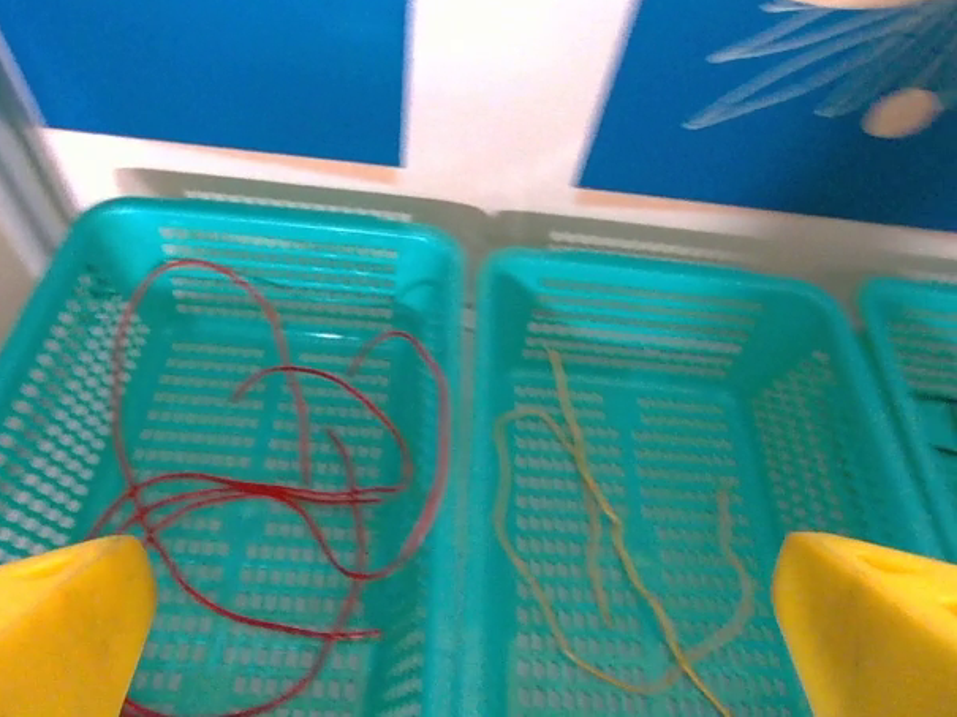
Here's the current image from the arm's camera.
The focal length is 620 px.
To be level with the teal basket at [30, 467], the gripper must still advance 216 millimetres.
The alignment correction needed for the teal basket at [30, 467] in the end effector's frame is 245 millimetres left and 150 millimetres down.
